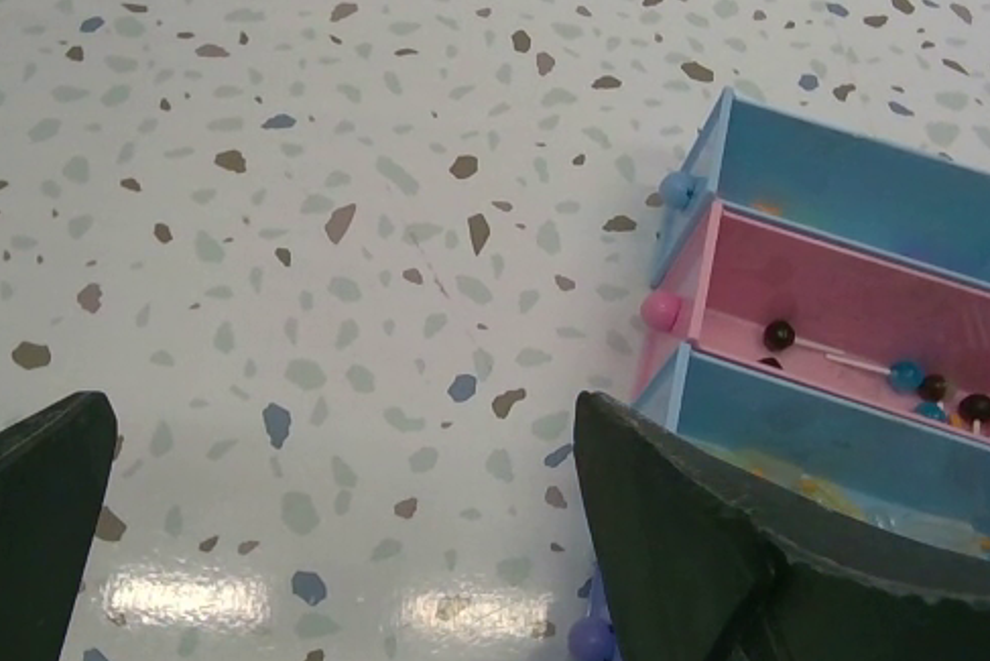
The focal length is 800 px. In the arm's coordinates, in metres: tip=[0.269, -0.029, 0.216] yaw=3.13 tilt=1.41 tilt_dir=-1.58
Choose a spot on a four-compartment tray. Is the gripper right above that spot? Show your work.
Four-compartment tray: pixel (885, 200)
Where the gripper would land: (347, 612)
Offset right in the image ≈ 0.270 m
Offset up in the image ≈ 0.190 m
Image right, in the arm's axes = (cos(yaw), sin(yaw)) = (cos(3.13), sin(3.13)) = (-1.000, 0.012)
Image up, in the arm's axes = (-sin(yaw), cos(yaw)) = (-0.012, -1.000)
Move = offset right × image right + offset up × image up = 0.270 × (-1.000, 0.012) + 0.190 × (-0.012, -1.000) = (-0.272, -0.187) m
Goal = tip + move = (0.269, -0.029) + (-0.272, -0.187) = (-0.003, -0.216) m
Length of the move = √((-0.272)² + (-0.187)²) = 0.330 m
Lined up (within 0.02 m)? 0.330 ≥ 0.02, so no
